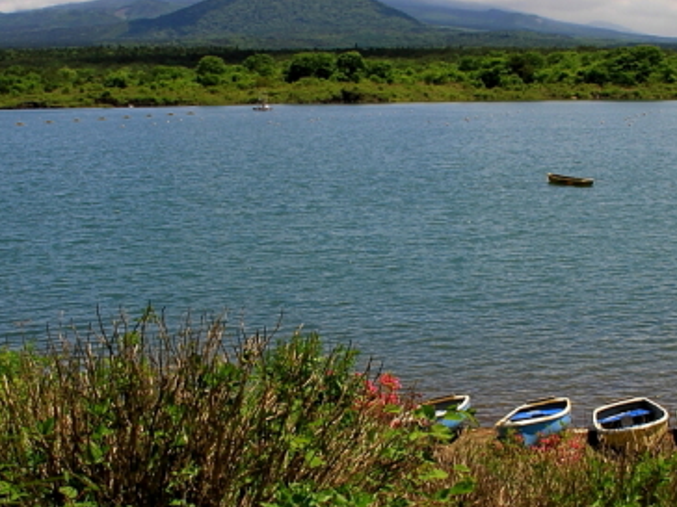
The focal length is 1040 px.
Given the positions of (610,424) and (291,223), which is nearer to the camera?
(610,424)

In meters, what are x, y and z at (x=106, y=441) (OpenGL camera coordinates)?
(-1.15, -0.94, -5.25)

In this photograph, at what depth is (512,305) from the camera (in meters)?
22.6

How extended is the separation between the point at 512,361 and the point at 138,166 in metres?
39.0

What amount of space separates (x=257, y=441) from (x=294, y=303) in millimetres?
17054

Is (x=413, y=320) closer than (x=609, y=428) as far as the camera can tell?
No

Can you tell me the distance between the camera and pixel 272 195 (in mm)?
41788

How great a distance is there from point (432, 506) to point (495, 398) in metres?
10.3

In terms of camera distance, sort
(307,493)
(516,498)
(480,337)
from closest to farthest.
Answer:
(307,493) < (516,498) < (480,337)

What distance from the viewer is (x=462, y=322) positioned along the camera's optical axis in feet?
69.2

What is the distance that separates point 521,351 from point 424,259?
914 cm

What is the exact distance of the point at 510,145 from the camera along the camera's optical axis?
64704mm

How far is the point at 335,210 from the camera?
1478 inches

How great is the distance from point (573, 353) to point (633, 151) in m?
45.0

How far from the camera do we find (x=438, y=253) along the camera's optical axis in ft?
94.5

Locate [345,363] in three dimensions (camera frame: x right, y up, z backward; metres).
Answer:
(0.04, -0.70, -6.60)

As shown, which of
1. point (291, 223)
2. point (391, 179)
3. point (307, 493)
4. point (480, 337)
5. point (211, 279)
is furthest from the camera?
point (391, 179)

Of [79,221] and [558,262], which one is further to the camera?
[79,221]

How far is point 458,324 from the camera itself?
68.8 feet

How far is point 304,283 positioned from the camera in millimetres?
24884

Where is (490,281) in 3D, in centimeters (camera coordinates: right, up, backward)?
(370, -68, -2512)

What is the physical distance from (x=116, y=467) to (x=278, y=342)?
7.80ft

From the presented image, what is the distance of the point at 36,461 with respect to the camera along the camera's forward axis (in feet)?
17.3
